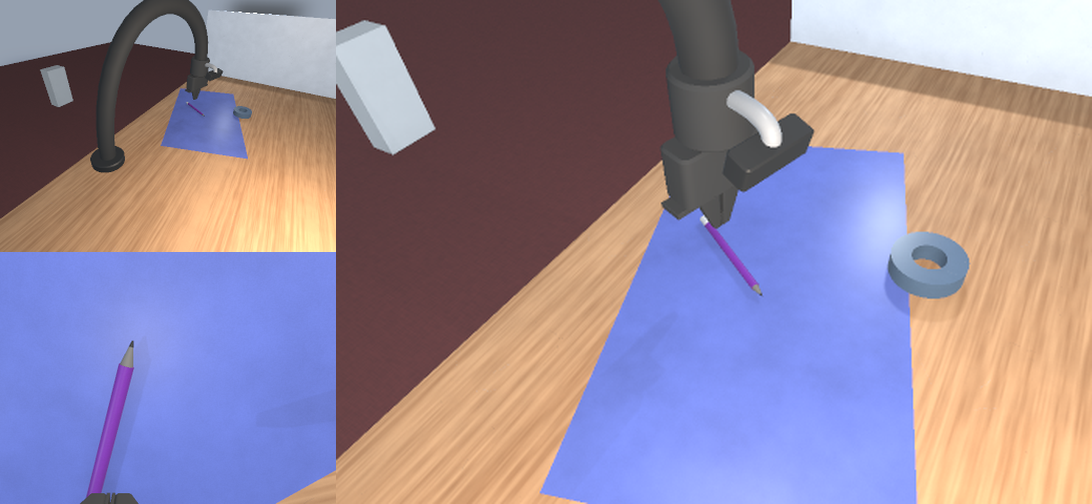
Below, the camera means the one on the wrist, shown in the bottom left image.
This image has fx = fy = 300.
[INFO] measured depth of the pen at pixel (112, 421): 16.0 centimeters
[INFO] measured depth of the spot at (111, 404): 15.9 centimeters
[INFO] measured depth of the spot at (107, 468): 16.8 centimeters
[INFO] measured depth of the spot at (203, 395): 16.9 centimeters
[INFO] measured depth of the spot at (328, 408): 17.4 centimeters
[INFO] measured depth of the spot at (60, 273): 15.3 centimeters
